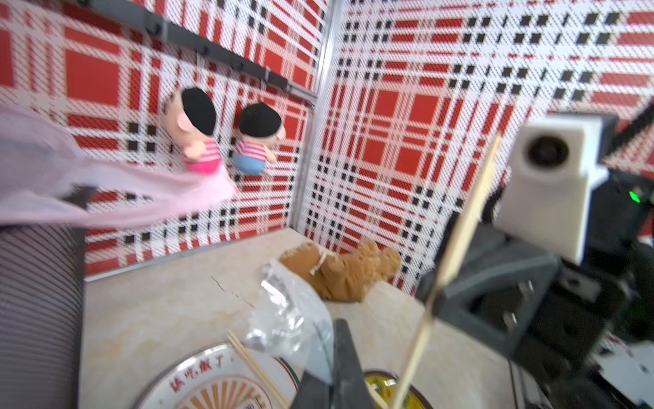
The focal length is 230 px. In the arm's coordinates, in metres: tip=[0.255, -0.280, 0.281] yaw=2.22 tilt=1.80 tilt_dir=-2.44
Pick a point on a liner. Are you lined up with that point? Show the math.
Liner: at (71, 184)
Going straight down, the gripper lands: below the image
Error right in the image ≈ -0.201 m
Error up in the image ≈ 0.090 m
Image right, in the arm's axes = (cos(yaw), sin(yaw)) = (cos(2.22), sin(2.22)) = (-0.605, 0.797)
Image up, in the arm's axes = (-sin(yaw), cos(yaw)) = (-0.797, -0.605)
Move = error right · image right + error up · image up = -0.201 · (-0.605, 0.797) + 0.090 · (-0.797, -0.605) = (0.050, -0.215) m
Target = tip + move = (0.255, -0.280) + (0.050, -0.215) = (0.305, -0.495) m
Length of the move = √(0.050² + (-0.215)²) = 0.221 m
Lined up (within 0.02 m)? 0.221 ≥ 0.02, so no
